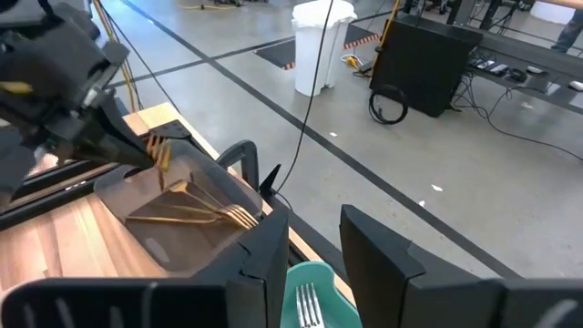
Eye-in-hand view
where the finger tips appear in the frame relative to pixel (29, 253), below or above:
Above.
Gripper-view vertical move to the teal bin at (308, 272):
Down.
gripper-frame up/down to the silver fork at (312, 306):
207 mm down.
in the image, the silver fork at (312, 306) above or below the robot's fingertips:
Below.
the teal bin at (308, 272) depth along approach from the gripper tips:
162 mm.
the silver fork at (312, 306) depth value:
328 mm.
